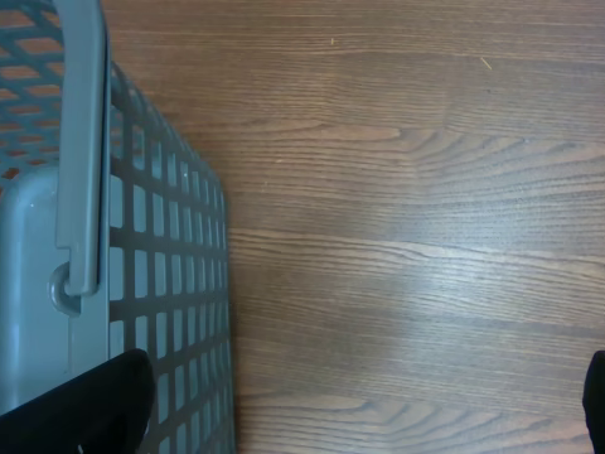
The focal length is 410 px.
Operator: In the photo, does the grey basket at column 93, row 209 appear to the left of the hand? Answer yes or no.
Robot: yes
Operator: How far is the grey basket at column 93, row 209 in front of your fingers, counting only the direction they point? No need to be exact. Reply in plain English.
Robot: The forward distance from the fingertips along the gripper's pointing direction to the grey basket at column 93, row 209 is 8 cm.
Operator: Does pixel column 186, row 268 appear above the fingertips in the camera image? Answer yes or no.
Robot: Yes.
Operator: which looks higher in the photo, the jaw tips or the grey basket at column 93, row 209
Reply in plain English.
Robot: In the photo, the grey basket at column 93, row 209 appears higher than the jaw tips.
